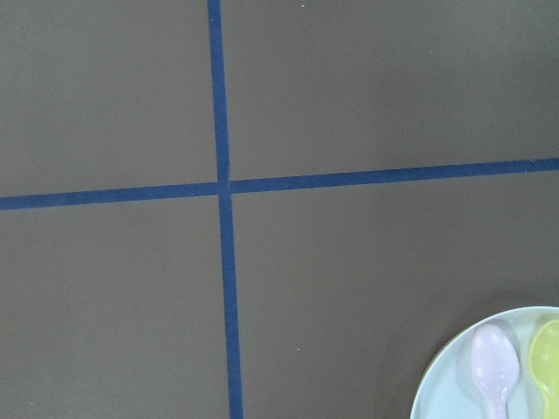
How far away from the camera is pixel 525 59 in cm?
29.4

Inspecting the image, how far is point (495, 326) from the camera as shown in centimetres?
29.0

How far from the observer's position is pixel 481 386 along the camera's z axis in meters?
0.29

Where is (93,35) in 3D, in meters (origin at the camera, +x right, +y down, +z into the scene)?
(-0.133, -0.126, 0.289)

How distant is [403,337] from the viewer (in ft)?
0.95

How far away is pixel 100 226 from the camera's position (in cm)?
28.8

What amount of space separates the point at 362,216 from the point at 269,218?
0.07 metres

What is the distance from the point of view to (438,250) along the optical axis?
0.956ft

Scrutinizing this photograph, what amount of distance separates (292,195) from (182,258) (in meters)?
0.09

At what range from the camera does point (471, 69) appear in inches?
11.59

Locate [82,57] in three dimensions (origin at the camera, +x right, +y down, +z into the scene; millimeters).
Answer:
(-141, -110, 289)

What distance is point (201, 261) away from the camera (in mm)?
288

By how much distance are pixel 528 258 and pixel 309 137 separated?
18.0cm

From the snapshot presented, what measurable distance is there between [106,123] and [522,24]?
1.015ft

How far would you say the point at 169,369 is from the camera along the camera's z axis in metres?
0.28

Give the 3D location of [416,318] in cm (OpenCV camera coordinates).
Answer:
(9.7, 7.6, 29.0)

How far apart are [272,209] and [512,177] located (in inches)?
6.94

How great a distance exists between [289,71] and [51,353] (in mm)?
261
